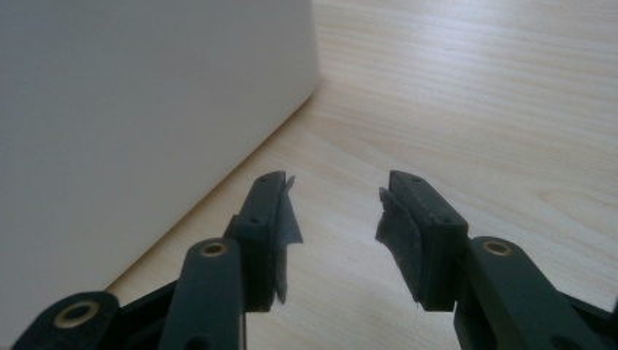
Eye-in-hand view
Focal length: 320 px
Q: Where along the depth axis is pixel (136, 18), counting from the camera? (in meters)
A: Approx. 0.090 m
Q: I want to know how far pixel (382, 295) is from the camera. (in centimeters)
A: Approx. 15.4 cm
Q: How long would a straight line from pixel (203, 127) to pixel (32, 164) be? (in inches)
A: Approx. 3.0 in
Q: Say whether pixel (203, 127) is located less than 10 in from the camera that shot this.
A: Yes
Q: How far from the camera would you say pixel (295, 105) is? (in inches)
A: Approx. 8.2 in
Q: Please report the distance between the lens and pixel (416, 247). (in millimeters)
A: Approx. 78 mm
